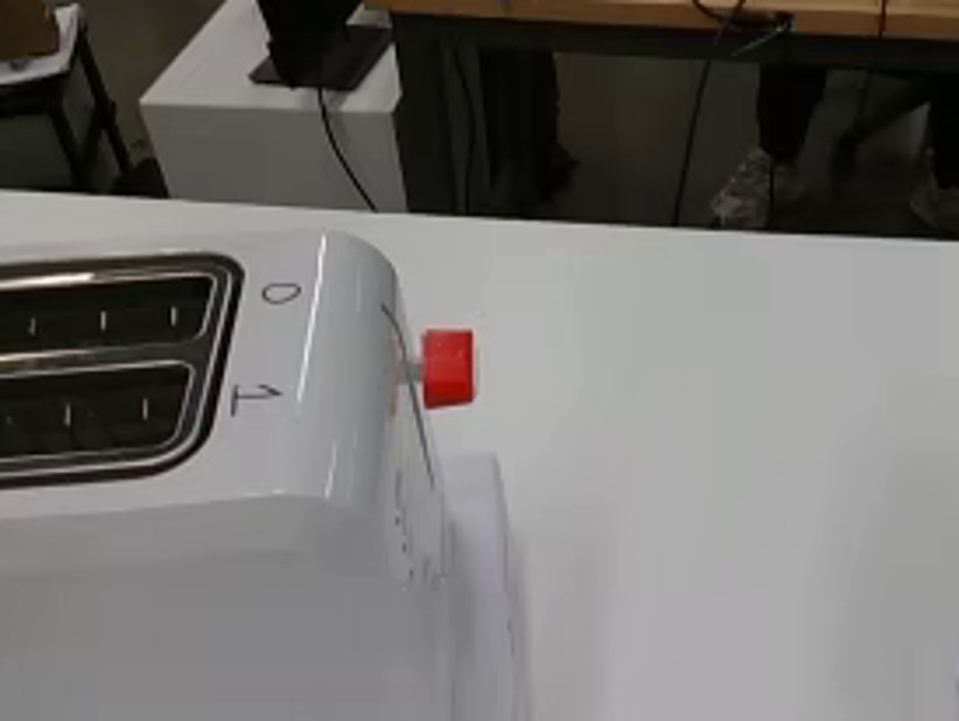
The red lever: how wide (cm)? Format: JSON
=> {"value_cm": 2}
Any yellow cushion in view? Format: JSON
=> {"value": false}
